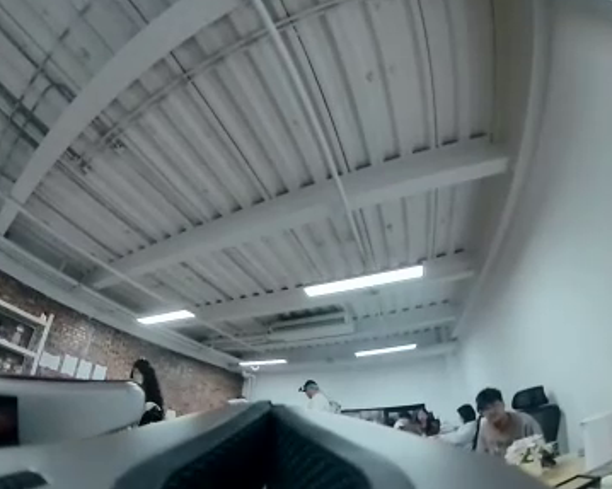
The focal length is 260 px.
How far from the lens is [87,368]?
3.10m

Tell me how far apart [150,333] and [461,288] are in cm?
589.0

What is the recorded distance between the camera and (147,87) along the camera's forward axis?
1.58m

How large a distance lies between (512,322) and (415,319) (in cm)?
239.9

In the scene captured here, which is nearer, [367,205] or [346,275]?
[367,205]

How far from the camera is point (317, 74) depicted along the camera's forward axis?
1.68 m

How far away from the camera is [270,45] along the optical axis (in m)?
1.48

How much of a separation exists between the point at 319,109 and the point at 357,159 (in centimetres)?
56.7

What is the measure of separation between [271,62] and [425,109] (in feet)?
3.94

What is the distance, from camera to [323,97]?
5.966 ft

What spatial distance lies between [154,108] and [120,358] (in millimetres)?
4379

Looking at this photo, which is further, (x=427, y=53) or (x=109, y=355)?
(x=109, y=355)

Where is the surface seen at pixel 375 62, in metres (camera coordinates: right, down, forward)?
(0.498, -1.261, 1.617)

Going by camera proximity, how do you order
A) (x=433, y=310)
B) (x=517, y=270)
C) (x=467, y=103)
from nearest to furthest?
1. (x=467, y=103)
2. (x=517, y=270)
3. (x=433, y=310)

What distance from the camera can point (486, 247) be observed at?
272.9 centimetres

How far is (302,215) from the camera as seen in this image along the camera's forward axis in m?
2.32

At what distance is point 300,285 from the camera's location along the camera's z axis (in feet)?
13.06

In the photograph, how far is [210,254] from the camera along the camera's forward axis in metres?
3.23

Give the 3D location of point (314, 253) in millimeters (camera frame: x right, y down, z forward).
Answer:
(110, 108, 3304)

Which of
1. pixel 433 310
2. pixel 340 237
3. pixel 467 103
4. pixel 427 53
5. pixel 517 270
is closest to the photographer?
pixel 427 53

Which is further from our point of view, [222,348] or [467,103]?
[222,348]

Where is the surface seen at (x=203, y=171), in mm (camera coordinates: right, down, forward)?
(-922, -689, 2236)

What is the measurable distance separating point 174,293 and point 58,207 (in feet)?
7.70
